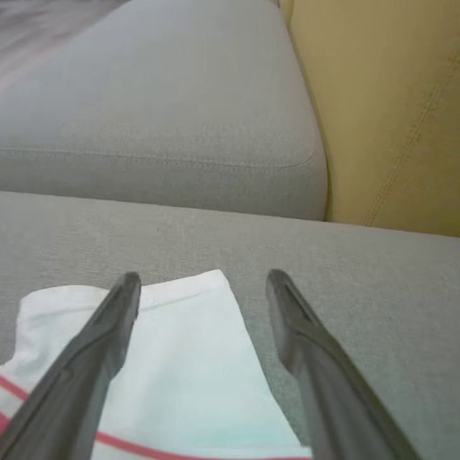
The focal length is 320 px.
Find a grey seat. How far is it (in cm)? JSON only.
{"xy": [160, 117], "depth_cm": 43.7}
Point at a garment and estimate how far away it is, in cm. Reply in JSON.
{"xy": [190, 406], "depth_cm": 15.3}
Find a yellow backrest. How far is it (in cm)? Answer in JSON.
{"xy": [457, 84], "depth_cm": 26.3}
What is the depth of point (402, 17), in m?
0.30
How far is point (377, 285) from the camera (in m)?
0.22
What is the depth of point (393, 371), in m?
0.17
